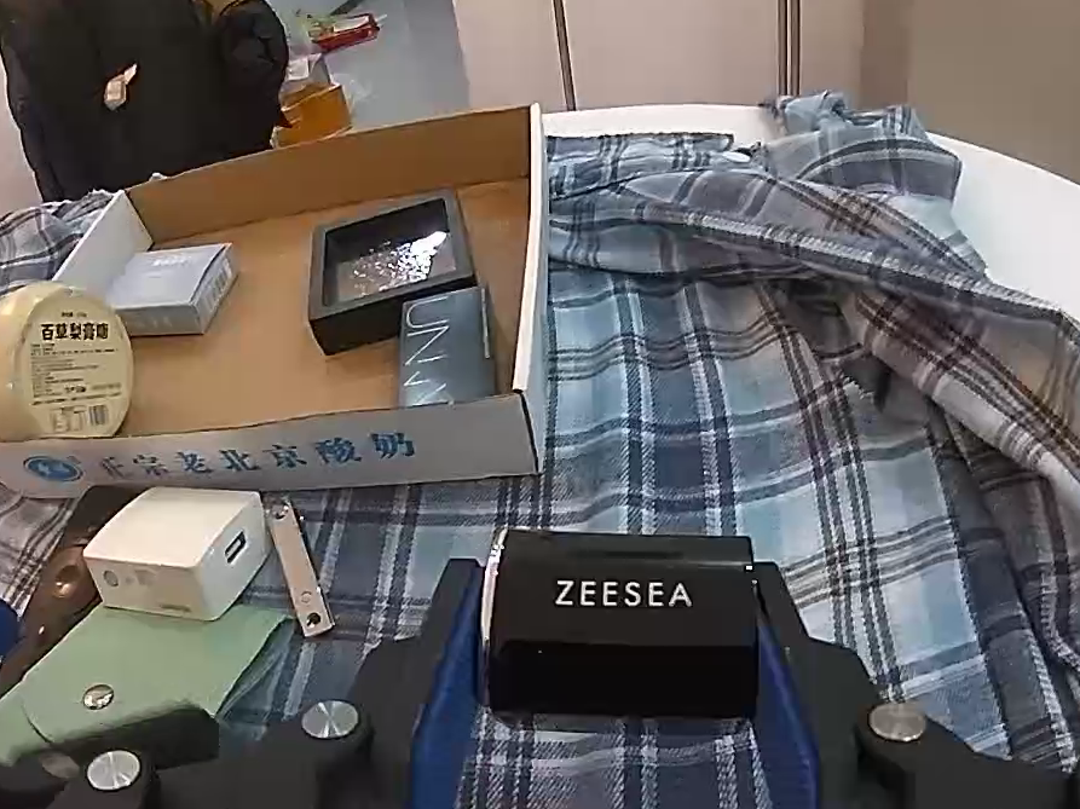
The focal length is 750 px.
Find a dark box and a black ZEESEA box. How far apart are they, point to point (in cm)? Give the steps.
Dark box: at (408, 249), depth ≈ 30.7 cm
Black ZEESEA box: at (602, 627), depth ≈ 10.1 cm
Difference across the image ≈ 12.5 cm
Depth difference = 30.7 - 10.1 = 20.6 cm
Total distance = sqrt(difference across the image^2 + depth difference^2) = sqrt(12.5^2 + 20.6^2) = 24.1 cm
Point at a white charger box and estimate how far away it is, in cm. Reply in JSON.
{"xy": [179, 550], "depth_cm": 18.8}
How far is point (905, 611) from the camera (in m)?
0.190
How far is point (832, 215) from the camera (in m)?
0.271
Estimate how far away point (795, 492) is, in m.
0.223
